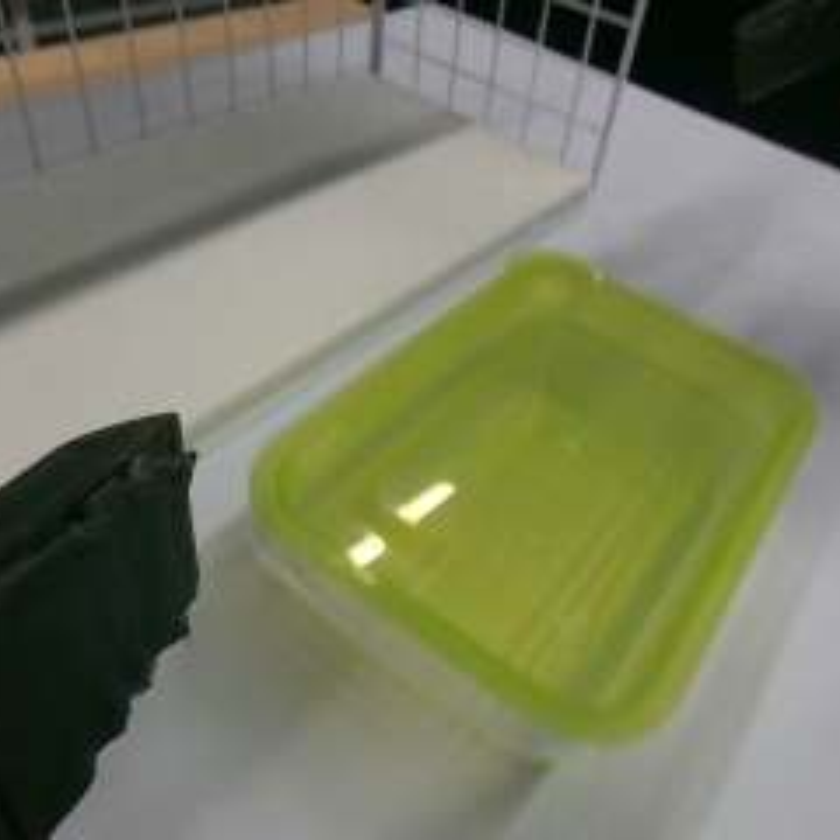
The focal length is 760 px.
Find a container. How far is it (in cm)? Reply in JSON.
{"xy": [544, 481], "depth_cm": 25.9}
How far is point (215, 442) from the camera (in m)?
0.244
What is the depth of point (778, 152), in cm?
48.9
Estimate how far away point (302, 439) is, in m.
0.188
